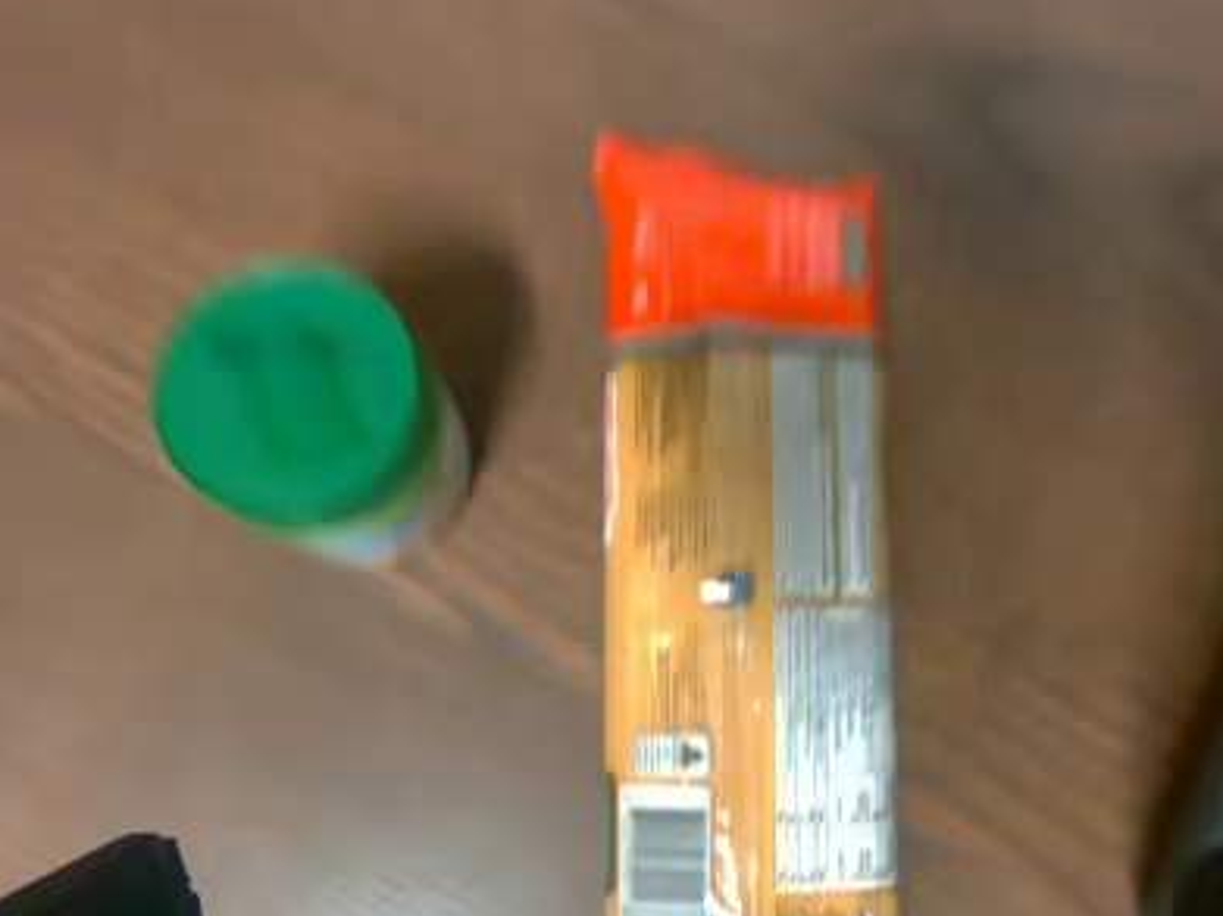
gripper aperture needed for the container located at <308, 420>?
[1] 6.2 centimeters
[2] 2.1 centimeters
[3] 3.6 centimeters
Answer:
[1] 6.2 centimeters
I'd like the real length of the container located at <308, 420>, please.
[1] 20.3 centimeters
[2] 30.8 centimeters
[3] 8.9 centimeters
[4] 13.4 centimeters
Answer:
[3] 8.9 centimeters
